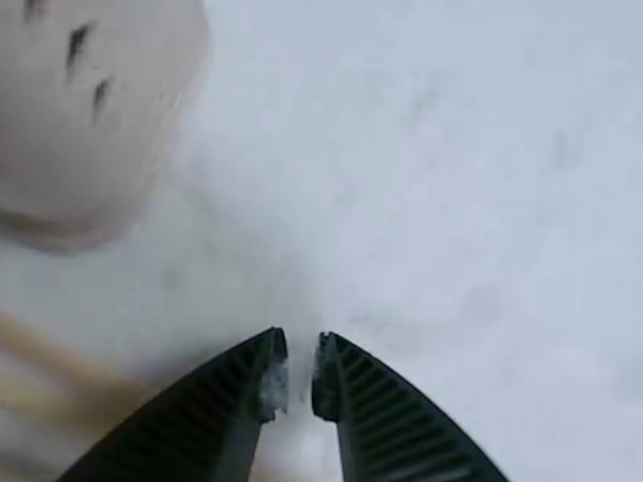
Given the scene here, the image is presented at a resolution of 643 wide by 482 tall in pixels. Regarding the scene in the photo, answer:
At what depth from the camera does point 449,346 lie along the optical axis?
6.86 inches

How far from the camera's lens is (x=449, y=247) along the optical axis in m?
0.178

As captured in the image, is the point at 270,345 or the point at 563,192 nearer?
the point at 270,345

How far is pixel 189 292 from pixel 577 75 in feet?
0.478

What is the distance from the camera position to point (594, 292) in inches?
7.29

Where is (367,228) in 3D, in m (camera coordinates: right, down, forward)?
(0.014, -0.004, 0.174)

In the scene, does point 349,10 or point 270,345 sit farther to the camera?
point 349,10

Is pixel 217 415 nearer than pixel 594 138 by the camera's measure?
Yes

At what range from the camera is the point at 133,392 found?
0.514ft

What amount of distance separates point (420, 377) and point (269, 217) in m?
0.066

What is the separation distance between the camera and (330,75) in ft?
0.587

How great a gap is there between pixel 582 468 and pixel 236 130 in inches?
5.84

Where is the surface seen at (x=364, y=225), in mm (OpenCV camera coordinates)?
(13, -5, 174)

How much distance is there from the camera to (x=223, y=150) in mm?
170

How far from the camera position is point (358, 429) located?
0.333ft

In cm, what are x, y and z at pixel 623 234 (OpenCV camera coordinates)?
(9.9, -0.2, 19.0)

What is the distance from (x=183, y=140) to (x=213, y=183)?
16 millimetres

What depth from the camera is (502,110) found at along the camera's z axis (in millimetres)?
188

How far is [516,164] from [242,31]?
9.6 cm

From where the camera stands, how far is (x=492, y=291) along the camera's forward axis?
0.588ft
